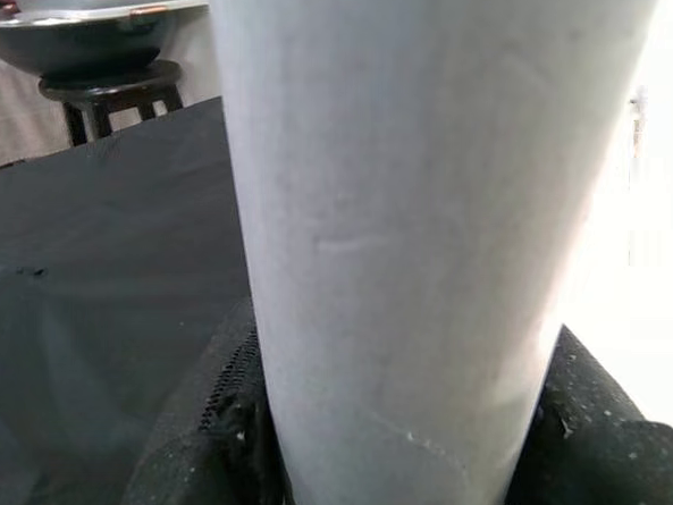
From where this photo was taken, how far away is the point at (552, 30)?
38 millimetres
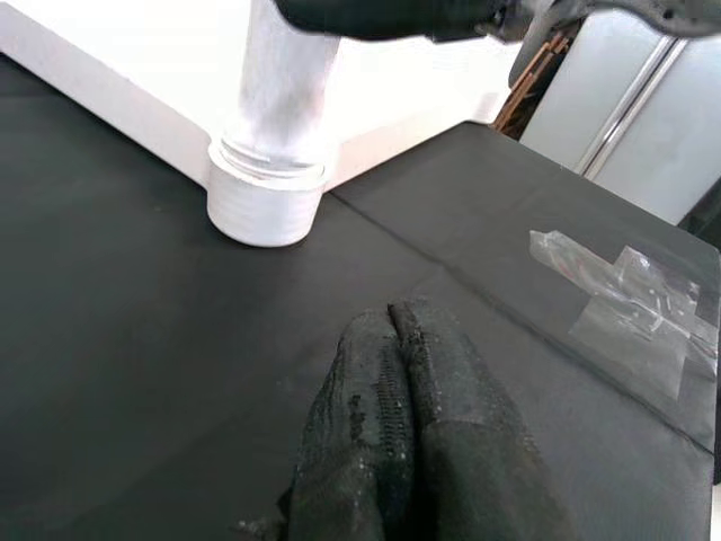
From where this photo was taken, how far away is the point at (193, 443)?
158 millimetres
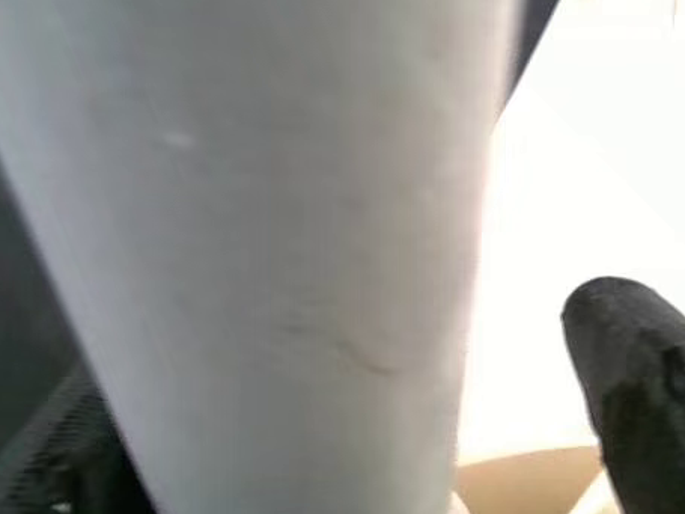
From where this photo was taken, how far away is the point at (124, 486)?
63 millimetres
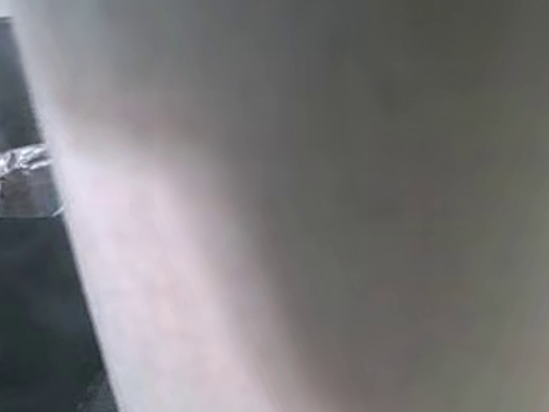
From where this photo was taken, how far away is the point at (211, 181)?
47 millimetres
